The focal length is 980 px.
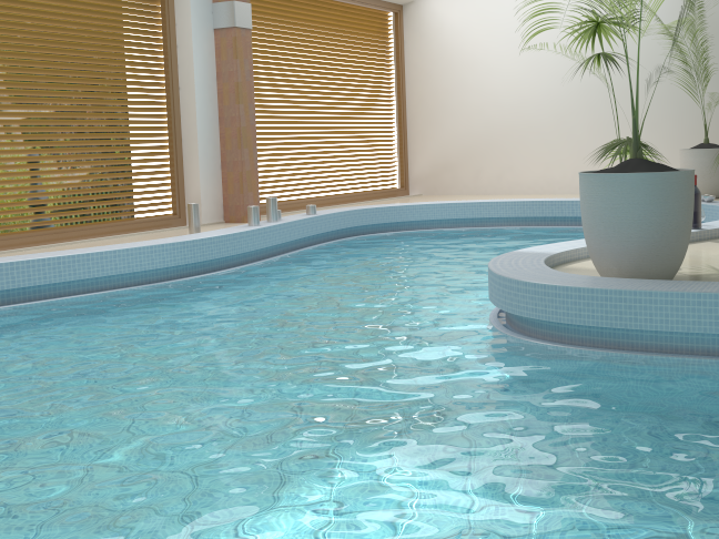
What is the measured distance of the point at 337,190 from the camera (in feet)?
47.1

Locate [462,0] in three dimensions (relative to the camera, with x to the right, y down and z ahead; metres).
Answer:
(1.57, -4.11, 14.83)

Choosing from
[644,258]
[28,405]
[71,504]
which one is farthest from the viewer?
[644,258]

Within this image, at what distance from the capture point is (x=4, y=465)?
3676mm

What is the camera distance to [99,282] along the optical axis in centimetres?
805

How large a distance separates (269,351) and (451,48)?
34.5 ft

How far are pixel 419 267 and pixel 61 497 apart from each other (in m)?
5.65

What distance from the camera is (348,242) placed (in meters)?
11.2

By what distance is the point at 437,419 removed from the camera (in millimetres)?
3958

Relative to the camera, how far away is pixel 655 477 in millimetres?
3170

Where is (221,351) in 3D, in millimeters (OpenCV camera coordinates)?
(-757, 447, 5508)

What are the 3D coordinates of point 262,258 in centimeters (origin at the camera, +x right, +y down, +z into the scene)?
(-96, -11, 985)

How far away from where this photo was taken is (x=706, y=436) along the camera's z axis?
11.7 feet

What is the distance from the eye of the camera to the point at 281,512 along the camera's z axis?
10.0 ft

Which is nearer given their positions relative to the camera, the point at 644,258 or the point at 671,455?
the point at 671,455

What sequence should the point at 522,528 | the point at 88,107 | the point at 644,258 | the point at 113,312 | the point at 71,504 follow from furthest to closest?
1. the point at 88,107
2. the point at 113,312
3. the point at 644,258
4. the point at 71,504
5. the point at 522,528

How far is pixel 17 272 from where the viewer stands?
24.5 feet

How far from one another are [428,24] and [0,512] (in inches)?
512

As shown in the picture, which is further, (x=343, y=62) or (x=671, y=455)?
(x=343, y=62)

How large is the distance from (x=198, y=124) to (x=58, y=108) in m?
1.59

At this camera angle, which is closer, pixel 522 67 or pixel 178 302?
pixel 178 302

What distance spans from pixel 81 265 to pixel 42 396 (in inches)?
129

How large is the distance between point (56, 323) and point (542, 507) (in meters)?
4.49
